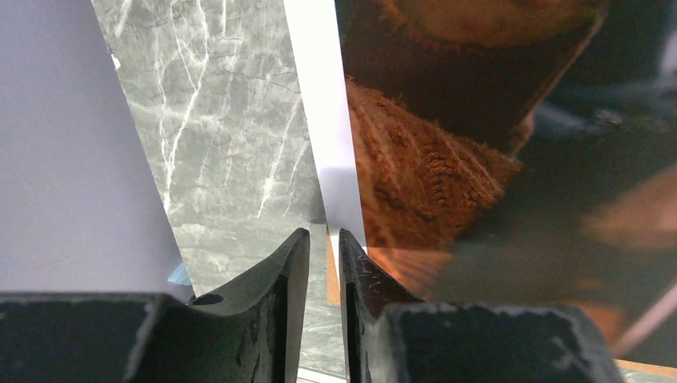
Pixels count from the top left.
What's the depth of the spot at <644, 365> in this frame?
0.149 metres.
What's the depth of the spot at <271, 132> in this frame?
0.138 metres.
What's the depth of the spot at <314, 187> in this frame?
0.148 metres.
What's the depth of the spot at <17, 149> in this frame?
0.124 metres.
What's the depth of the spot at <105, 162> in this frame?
0.161 metres.
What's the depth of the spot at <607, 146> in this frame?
0.104 metres.
